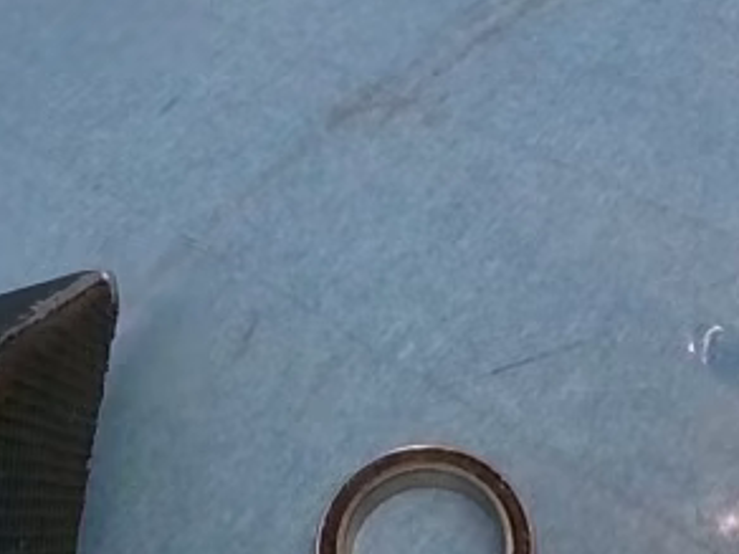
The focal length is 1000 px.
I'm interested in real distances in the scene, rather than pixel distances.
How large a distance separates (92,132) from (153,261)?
28 millimetres

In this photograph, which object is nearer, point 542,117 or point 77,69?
point 542,117

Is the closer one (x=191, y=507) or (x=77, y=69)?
(x=191, y=507)

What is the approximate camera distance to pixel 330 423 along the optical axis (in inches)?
4.34

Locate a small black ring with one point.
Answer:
(426, 552)

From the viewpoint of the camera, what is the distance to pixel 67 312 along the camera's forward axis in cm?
9.4

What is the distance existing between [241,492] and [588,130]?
2.49 inches

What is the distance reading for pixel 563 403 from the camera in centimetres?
10.7

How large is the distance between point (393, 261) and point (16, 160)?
60 millimetres

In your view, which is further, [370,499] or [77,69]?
[77,69]

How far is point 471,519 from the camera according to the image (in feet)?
0.33

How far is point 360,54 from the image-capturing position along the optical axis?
0.14 meters

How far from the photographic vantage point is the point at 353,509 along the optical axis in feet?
0.33

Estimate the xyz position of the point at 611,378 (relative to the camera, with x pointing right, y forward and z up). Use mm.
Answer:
(26, 108, -11)

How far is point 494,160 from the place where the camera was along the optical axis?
0.13 m

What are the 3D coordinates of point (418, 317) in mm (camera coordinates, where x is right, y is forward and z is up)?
(6, 117, -5)

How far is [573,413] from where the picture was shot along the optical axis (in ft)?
0.35
